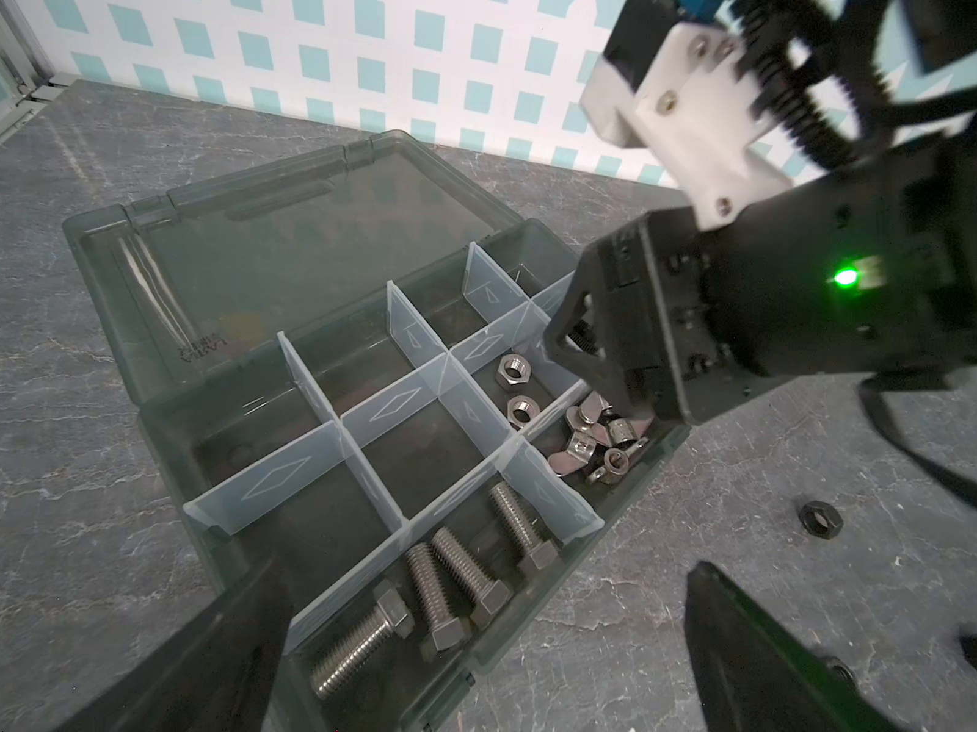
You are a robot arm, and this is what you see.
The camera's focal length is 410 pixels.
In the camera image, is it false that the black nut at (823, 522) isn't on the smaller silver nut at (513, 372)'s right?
yes

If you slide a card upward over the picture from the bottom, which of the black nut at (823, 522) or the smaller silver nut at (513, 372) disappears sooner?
the black nut

